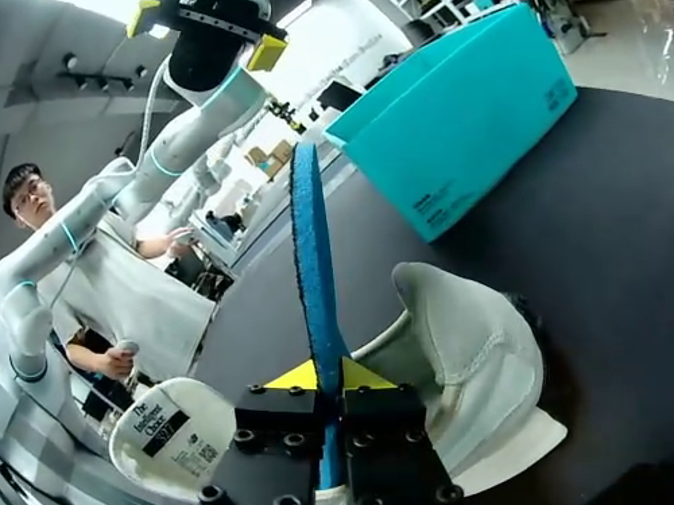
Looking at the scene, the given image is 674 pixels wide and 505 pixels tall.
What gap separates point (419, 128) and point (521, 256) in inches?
5.70

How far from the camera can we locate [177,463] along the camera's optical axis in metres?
0.105

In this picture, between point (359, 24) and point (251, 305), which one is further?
point (359, 24)

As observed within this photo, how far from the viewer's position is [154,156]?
17.73 inches

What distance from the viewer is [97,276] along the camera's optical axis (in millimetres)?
710

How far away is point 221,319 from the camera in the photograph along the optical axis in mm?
795

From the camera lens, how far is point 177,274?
2.091m

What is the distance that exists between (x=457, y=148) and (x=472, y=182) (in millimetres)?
41

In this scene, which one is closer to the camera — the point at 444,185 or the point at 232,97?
the point at 444,185

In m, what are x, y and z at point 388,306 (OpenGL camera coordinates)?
(0.054, -0.055, -0.286)

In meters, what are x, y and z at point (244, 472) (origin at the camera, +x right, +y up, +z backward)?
(-0.023, -0.054, -0.052)

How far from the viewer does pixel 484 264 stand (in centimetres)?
22.2

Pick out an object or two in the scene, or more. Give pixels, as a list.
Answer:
- insole [314, 247]

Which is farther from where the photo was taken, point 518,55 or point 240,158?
point 240,158

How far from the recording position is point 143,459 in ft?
0.295

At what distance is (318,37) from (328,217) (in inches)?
178.26

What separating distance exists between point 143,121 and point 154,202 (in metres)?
5.025

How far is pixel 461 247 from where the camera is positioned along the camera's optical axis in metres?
0.258
